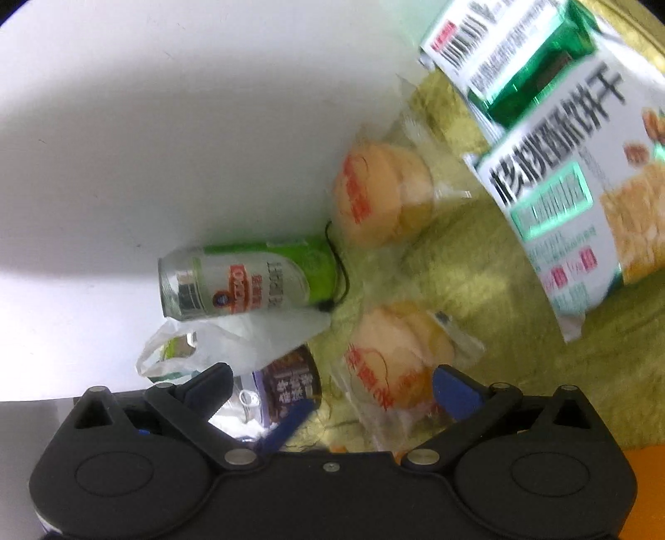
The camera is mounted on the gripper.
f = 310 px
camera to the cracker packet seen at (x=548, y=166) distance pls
87mm.
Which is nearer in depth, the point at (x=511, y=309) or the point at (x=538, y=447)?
The point at (x=538, y=447).
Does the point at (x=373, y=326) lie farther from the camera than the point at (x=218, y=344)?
No.
